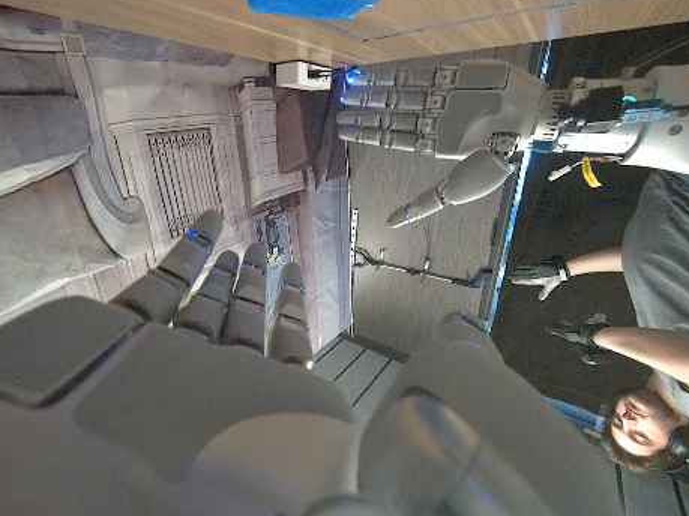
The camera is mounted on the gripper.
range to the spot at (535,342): 1.4 m
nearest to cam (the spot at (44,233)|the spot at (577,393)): The spot at (44,233)
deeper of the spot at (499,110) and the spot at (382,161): The spot at (382,161)
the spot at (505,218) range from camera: 1.3 m
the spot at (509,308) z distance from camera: 1.4 m
